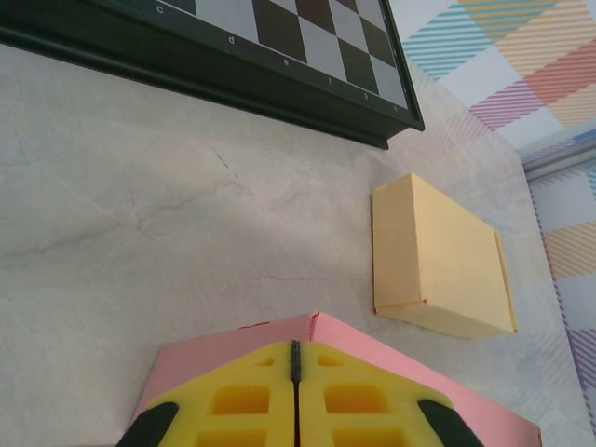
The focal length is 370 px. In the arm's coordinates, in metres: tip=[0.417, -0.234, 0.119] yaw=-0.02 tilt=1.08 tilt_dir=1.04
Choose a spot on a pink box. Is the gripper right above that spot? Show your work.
Pink box: at (182, 360)
Going straight down, the gripper lands at: (157, 374)
Error right in the image ~ 0.004 m
Error up in the image ~ 0.005 m
Image right, in the arm's axes = (cos(yaw), sin(yaw)) = (cos(-0.02), sin(-0.02)) = (1.000, -0.020)
Image up, in the arm's axes = (-sin(yaw), cos(yaw)) = (0.020, 1.000)
Move = error right * image right + error up * image up = 0.004 * (1.000, -0.020) + 0.005 * (0.020, 1.000) = (0.004, 0.005) m
Goal = tip + move = (0.417, -0.234) + (0.004, 0.005) = (0.421, -0.229) m
Length of the move = sqrt(0.004**2 + 0.005**2) = 0.006 m
Lined up (within 0.02 m)? 0.006 < 0.02, so yes
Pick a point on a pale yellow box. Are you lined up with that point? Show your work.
Pale yellow box: at (441, 281)
Going straight down, the gripper lands at: (157, 374)
Error right in the image ~ 0.187 m
Error up in the image ~ 0.065 m
Image right, in the arm's axes = (cos(yaw), sin(yaw)) = (cos(-0.02), sin(-0.02)) = (1.000, -0.020)
Image up, in the arm's axes = (-sin(yaw), cos(yaw)) = (0.020, 1.000)
Move = error right * image right + error up * image up = 0.187 * (1.000, -0.020) + 0.065 * (0.020, 1.000) = (0.188, 0.061) m
Goal = tip + move = (0.417, -0.234) + (0.188, 0.061) = (0.605, -0.173) m
Length of the move = sqrt(0.188**2 + 0.061**2) = 0.198 m
Lined up (within 0.02 m)? 0.198 >= 0.02, so no
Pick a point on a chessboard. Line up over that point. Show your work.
Chessboard: at (336, 37)
Going straight down, the gripper lands at: (157, 374)
Error right in the image ~ 0.087 m
Error up in the image ~ 0.236 m
Image right, in the arm's axes = (cos(yaw), sin(yaw)) = (cos(-0.02), sin(-0.02)) = (1.000, -0.020)
Image up, in the arm's axes = (-sin(yaw), cos(yaw)) = (0.020, 1.000)
Move = error right * image right + error up * image up = 0.087 * (1.000, -0.020) + 0.236 * (0.020, 1.000) = (0.092, 0.234) m
Goal = tip + move = (0.417, -0.234) + (0.092, 0.234) = (0.509, 0.000) m
Length of the move = sqrt(0.092**2 + 0.234**2) = 0.251 m
Lined up before moving (within 0.02 m)? 0.251 >= 0.02, so no
